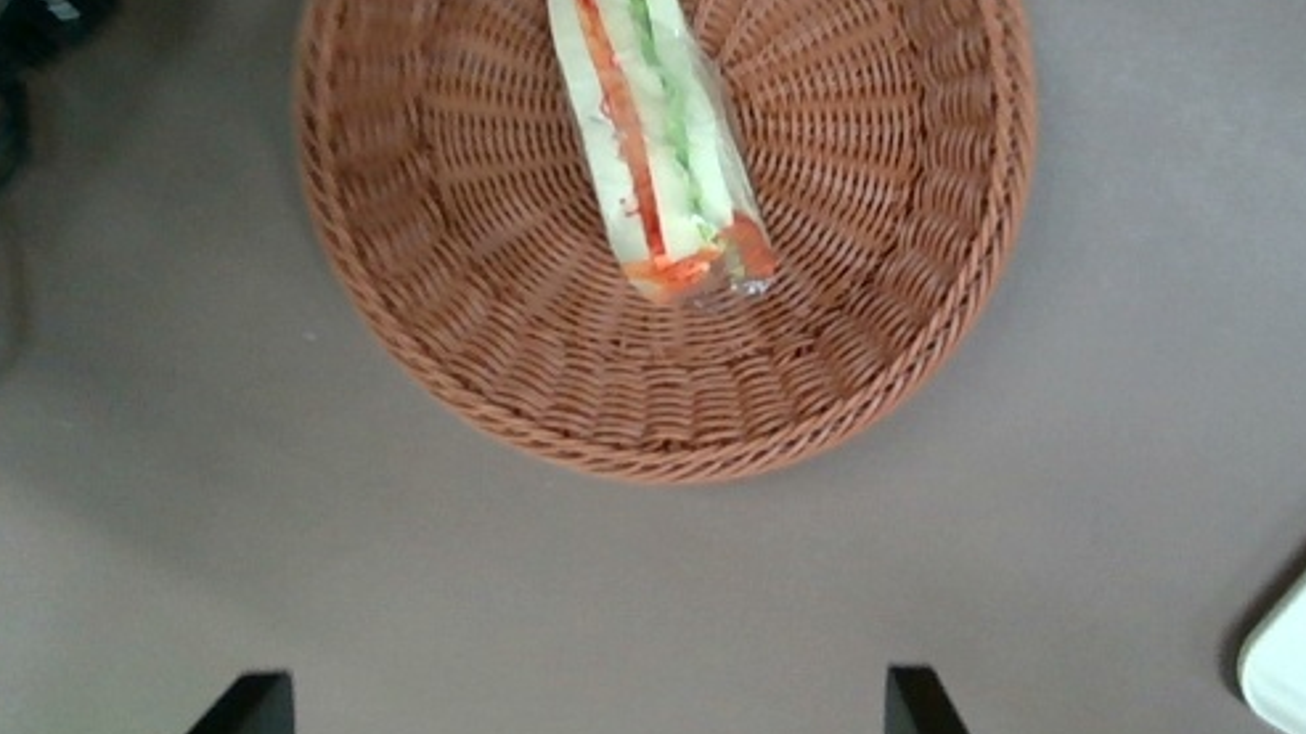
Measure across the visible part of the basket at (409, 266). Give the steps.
Actual size ≈ 29.8 cm
Edges: (295, 109), (1034, 109)
Apparent size = 1034 - 295 = 739 px
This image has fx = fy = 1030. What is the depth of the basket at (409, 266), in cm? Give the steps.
Depth = focal length · actual size / apparent size = 1030 · 29.8 / 739 = 41.5 cm
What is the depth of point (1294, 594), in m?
0.503
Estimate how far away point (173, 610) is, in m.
0.527
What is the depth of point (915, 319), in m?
0.432
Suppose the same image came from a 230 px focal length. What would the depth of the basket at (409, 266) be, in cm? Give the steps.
Depth = focal length · actual size / apparent size = 230 · 29.8 / 739 = 9.3 cm
